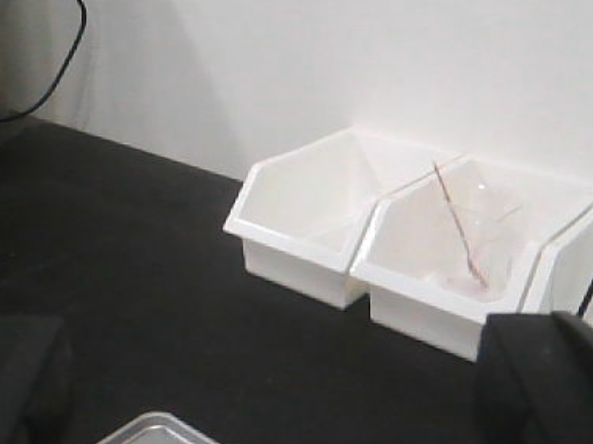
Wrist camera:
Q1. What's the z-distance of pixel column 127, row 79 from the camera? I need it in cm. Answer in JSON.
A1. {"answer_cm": 117.6}

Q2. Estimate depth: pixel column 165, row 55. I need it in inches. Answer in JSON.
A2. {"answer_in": 43.7}

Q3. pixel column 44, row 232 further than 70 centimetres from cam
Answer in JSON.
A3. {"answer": true}

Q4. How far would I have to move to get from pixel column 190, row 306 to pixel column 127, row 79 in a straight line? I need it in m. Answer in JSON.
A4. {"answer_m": 0.533}

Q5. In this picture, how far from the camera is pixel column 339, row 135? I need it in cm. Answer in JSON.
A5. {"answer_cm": 92.4}

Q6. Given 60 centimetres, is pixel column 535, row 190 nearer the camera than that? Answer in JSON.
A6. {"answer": false}

